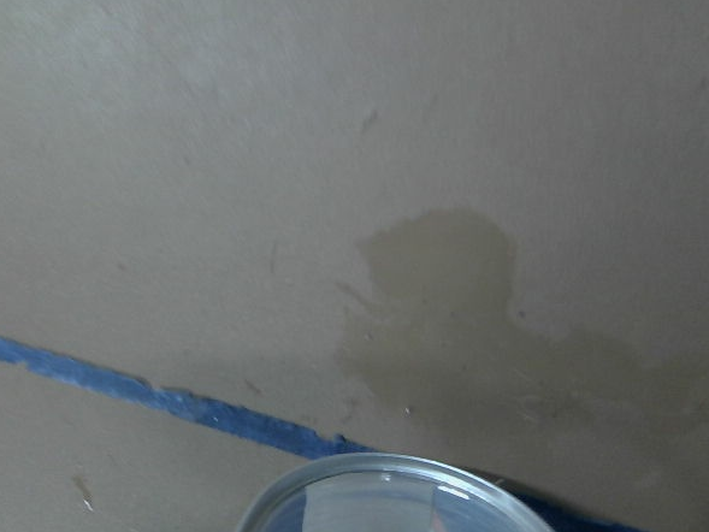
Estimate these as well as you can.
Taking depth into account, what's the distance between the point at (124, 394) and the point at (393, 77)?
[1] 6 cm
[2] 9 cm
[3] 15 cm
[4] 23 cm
3
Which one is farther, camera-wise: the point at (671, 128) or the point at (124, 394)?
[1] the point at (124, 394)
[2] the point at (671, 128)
1
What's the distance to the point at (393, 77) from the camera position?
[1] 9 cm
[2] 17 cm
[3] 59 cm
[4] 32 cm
2
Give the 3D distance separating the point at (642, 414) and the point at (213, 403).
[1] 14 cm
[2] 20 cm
1
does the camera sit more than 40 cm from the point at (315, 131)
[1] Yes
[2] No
2
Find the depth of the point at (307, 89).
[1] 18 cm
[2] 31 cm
1
